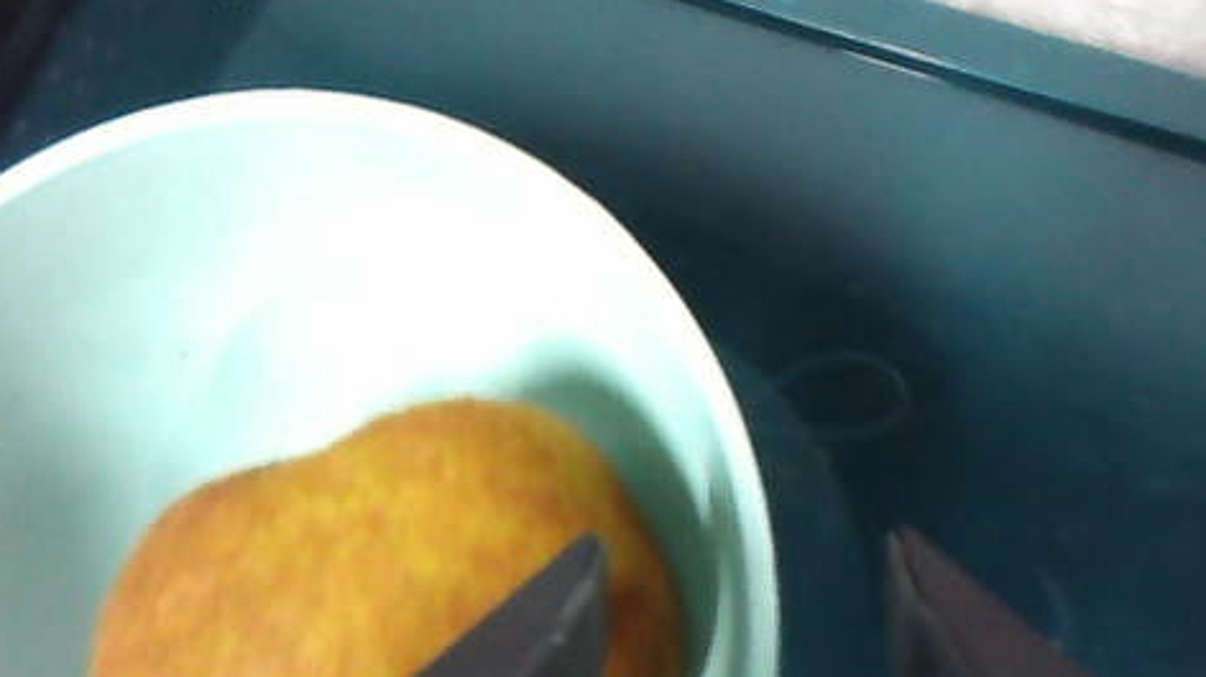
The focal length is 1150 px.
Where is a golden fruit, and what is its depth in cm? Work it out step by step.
Position in the image: (341, 609)
Opposite edges: (93, 657), (669, 574)
Apparent span = √((669 - 93)² + (657 - 574)²) = 582 px
Actual span ≈ 7.0 cm
Depth = focal length × actual span / apparent span = 1150 × 7.0 / 582 = 13.8 cm
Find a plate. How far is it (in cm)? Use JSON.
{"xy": [1130, 351], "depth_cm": 16.6}
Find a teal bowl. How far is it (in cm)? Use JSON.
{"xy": [213, 274], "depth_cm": 16.1}
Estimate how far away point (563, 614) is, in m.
0.10
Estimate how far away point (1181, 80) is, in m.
0.17
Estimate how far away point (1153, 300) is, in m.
0.17
